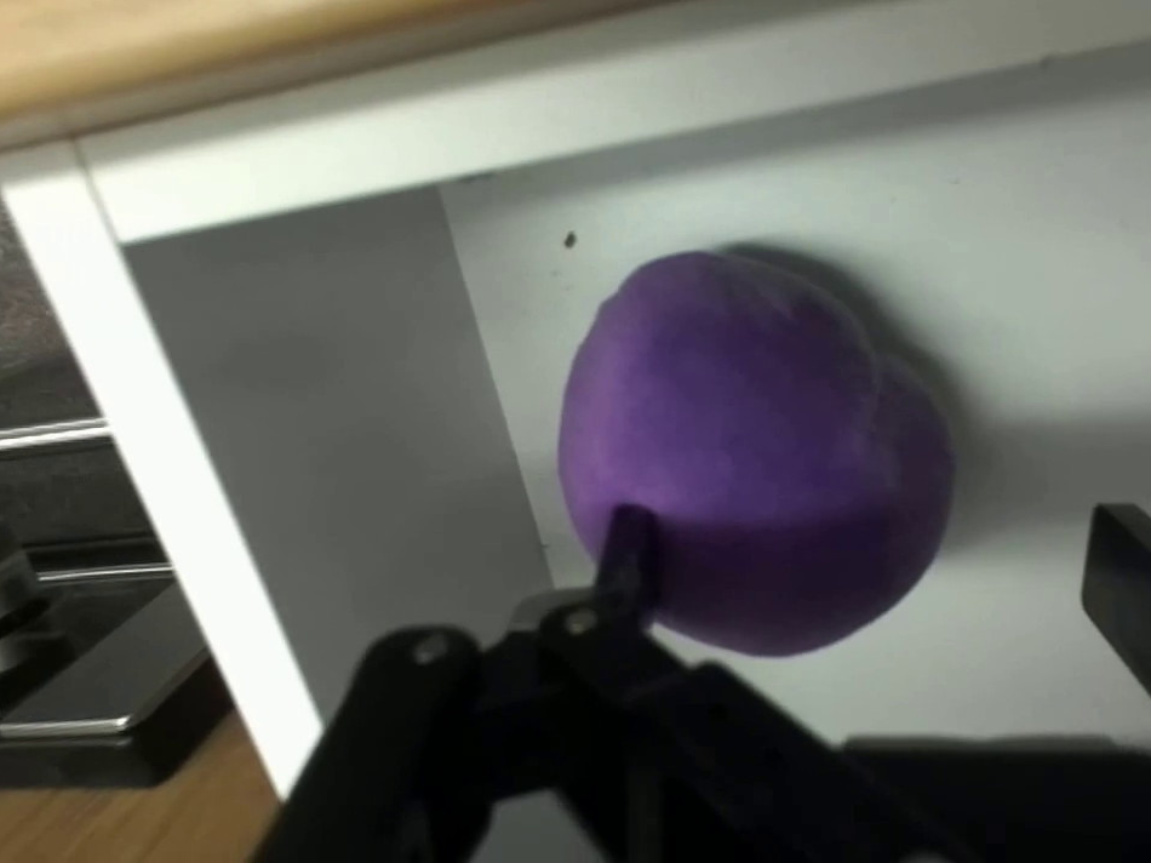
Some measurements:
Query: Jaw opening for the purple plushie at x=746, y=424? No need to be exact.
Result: About 2 inches.
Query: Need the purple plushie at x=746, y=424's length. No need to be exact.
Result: About 3 inches.
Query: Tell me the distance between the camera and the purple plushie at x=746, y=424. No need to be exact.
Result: About 6 inches.
